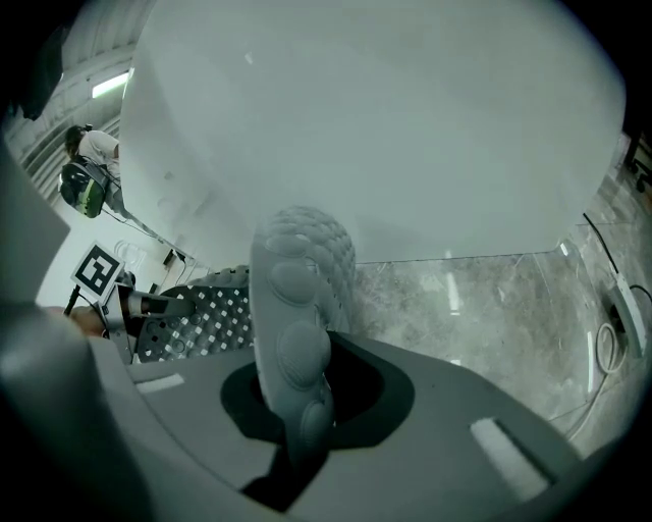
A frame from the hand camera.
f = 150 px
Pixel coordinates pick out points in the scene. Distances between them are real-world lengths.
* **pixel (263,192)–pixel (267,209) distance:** 4 cm
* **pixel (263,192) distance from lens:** 23 cm
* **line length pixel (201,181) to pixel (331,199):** 25 cm
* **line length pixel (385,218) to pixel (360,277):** 16 cm
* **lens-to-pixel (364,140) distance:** 13 cm
